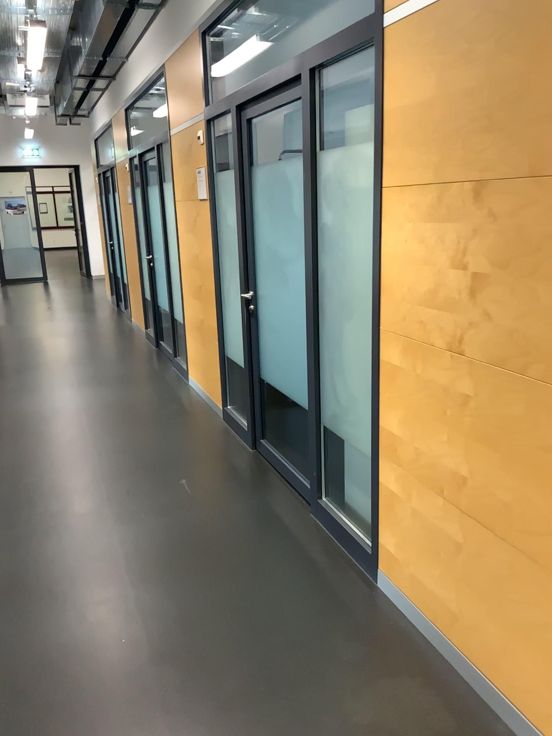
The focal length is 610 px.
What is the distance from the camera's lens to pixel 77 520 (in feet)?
10.1

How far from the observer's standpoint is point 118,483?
136 inches

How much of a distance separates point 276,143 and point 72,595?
3.39 m

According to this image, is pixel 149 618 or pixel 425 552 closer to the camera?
pixel 425 552

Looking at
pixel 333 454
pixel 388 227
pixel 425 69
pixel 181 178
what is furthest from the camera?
pixel 181 178

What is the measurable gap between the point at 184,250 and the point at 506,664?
3665 mm

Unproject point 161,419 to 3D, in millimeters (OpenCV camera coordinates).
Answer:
(-824, 433, 4426)

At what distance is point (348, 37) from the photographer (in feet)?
7.77

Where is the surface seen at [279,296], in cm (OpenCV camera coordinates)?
(3, -46, 441)

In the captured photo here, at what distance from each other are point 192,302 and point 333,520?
239 cm

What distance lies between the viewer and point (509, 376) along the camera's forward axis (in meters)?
1.66

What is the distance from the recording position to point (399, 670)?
6.71 feet

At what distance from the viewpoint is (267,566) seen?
2.65m

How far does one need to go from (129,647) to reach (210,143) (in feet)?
10.2

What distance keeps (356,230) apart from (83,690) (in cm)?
211

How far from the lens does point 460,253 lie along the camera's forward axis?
1778 millimetres

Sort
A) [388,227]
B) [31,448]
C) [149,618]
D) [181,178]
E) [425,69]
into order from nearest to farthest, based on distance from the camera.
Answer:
1. [425,69]
2. [388,227]
3. [149,618]
4. [31,448]
5. [181,178]

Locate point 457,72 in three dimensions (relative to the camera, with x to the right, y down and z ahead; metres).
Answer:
(0.51, -0.80, 1.70)

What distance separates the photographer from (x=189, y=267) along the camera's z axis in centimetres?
467

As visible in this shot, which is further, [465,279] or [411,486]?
[411,486]

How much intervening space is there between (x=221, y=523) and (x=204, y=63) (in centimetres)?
295

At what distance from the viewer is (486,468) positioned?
1.79 m
